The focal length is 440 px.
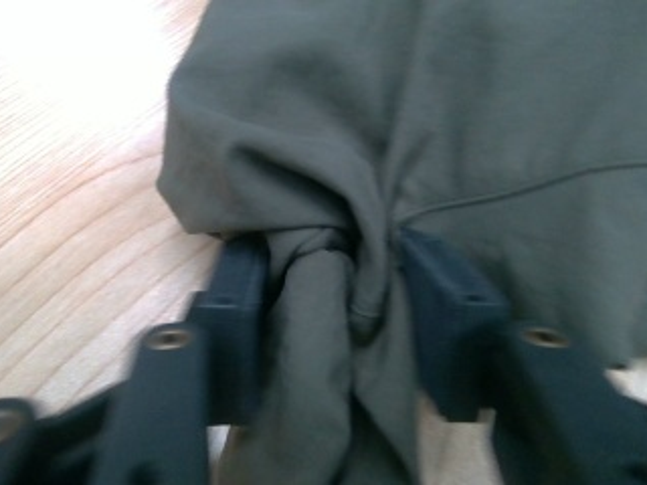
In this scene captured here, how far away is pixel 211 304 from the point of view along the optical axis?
2.85 inches

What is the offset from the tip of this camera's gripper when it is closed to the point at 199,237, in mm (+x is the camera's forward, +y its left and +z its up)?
(8, 35, 9)

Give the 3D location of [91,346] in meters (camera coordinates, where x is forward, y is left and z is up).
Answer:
(0.105, 0.058, -0.026)

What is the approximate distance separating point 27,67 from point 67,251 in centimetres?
8.6

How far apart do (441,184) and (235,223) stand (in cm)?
4.8

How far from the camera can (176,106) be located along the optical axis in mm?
94

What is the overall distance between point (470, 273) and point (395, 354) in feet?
0.07

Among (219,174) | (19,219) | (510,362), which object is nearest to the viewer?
(510,362)

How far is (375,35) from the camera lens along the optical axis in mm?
106

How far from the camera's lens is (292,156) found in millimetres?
93

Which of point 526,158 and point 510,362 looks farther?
point 526,158

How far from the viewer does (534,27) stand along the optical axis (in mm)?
105

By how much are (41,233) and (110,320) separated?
3.6cm

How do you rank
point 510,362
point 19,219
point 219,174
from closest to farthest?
point 510,362 → point 219,174 → point 19,219

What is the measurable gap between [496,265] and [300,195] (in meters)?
0.05

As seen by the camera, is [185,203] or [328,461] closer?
[328,461]

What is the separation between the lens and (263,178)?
9.3cm

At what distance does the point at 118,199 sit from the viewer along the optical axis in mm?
128

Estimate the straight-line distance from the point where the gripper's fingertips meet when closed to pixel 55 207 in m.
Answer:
0.08

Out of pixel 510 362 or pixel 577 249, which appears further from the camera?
pixel 577 249

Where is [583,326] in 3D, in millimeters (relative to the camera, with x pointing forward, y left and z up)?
(93, -52, -17)

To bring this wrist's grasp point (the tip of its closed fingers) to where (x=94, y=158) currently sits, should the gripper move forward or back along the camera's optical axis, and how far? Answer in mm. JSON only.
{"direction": "forward", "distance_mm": 21}

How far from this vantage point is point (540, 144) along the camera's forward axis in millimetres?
103

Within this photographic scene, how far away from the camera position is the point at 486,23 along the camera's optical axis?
0.10 meters

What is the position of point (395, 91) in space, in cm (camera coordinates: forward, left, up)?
(10.5, -1.7, 3.5)

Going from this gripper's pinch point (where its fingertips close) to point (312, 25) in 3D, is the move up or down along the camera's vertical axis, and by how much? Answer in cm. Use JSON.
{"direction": "up", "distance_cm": 5.9}

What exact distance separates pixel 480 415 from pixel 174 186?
0.257ft
